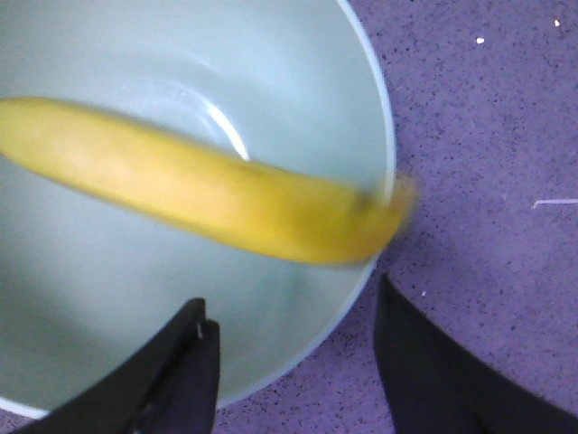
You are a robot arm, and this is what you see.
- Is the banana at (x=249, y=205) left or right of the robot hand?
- Left
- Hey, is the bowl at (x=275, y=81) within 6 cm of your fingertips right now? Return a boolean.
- False
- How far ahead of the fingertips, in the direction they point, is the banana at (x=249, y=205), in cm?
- Approximately 7.9 cm
